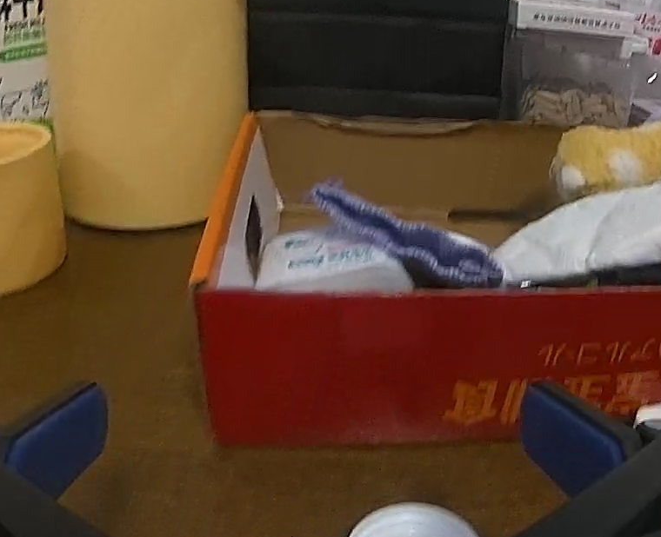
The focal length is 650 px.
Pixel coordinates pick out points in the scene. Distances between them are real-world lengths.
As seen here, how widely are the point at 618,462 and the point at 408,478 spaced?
0.454 feet

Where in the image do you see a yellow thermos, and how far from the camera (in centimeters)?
[145,12], 35.4 centimeters

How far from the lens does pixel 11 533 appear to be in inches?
2.59

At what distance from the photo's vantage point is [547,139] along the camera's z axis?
41.5 cm

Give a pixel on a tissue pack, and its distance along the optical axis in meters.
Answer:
(320, 259), 0.275 meters

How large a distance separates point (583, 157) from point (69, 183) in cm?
32.3

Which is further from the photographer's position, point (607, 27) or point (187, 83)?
point (607, 27)

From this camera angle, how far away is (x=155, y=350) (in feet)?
0.975

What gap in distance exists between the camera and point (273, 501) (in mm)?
217

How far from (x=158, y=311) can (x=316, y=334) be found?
5.64 inches

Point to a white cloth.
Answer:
(607, 229)

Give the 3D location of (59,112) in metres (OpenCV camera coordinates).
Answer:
(-0.177, -0.100, 0.389)

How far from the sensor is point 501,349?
0.218 m

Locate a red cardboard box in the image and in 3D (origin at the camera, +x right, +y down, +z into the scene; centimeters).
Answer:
(537, 350), at (7.3, 2.9, 21.9)

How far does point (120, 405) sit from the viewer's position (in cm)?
26.1

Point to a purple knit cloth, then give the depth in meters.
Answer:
(398,229), 0.272 meters

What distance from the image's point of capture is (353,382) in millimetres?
223

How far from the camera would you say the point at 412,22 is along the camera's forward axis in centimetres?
50.0

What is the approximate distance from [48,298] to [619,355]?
0.286m

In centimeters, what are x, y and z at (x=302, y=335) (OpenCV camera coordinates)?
(-0.9, 2.2, 21.2)

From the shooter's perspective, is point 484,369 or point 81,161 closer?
point 484,369
